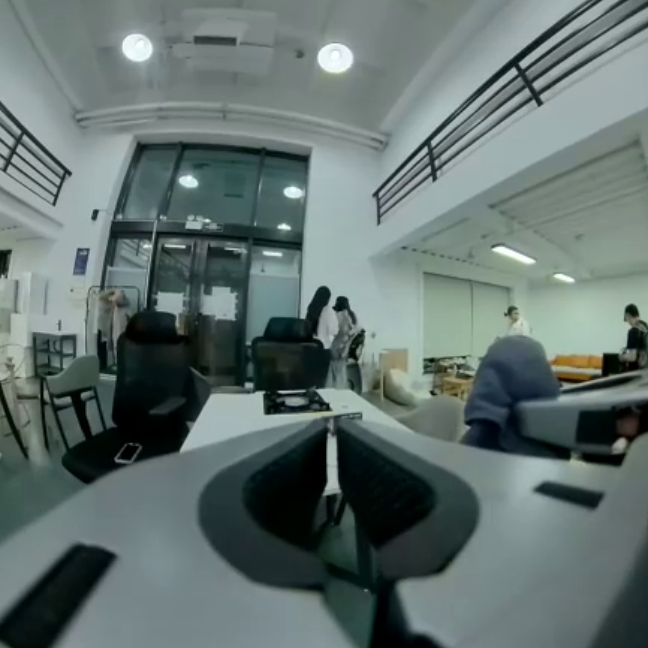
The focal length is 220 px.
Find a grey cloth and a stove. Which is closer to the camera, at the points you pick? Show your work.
Grey cloth: pixel (512, 374), depth ≈ 13.9 cm
Stove: pixel (297, 401), depth ≈ 73.8 cm
Compare the depths: 13.9 < 73.8
Closer to the camera: grey cloth
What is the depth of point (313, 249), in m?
3.732
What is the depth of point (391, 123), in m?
3.534
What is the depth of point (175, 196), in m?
3.332
